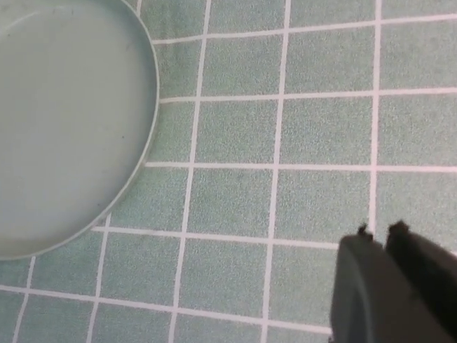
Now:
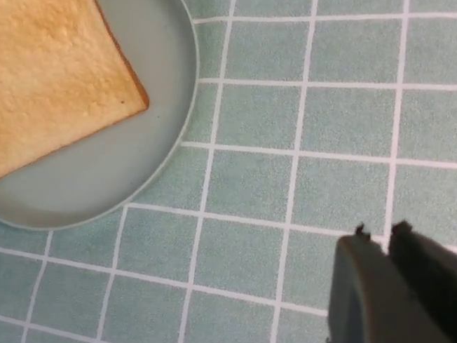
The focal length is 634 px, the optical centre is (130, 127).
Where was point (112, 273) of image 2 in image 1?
[96, 302]
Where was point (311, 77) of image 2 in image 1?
[287, 89]
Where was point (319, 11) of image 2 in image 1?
[292, 23]
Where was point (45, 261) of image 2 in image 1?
[27, 293]
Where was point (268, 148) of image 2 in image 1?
[248, 163]
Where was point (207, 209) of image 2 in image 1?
[189, 229]
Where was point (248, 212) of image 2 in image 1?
[231, 230]
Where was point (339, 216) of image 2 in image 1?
[322, 227]
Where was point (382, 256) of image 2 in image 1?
on the gripper
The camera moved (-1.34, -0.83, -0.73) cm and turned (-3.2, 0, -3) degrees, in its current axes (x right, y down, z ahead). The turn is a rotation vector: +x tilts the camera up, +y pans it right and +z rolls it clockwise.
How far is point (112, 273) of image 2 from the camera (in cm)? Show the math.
In image 1: (96, 302)
Lens distortion: small
With the camera's turn undone = (96, 302) rotated by (3.2, 0, 3) degrees = (88, 262)
Disparity in x = 88 - 112 = -24 px
Pixels from centre = 88 - 130 = -42 px
Depth = (focal length * move right - pixels from centre * move ahead) / disparity = (634 * (-1.34) - (-42) * (-0.73)) / (-24) = (-849.56 - 30.66) / (-24) = -880.22 / (-24) = 36.7 cm
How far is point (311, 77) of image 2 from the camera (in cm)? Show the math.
In image 1: (287, 89)
Lens distortion: small
With the camera's turn undone = (287, 89) rotated by (3.2, 0, 3) degrees = (290, 62)
Disparity in x = 290 - 311 = -21 px
Pixels from centre = 290 - 130 = 160 px
Depth = (focal length * move right - pixels from centre * move ahead) / disparity = (634 * (-1.34) - 160 * (-0.73)) / (-21) = (-849.56 - (-116.8)) / (-21) = -732.76 / (-21) = 34.9 cm
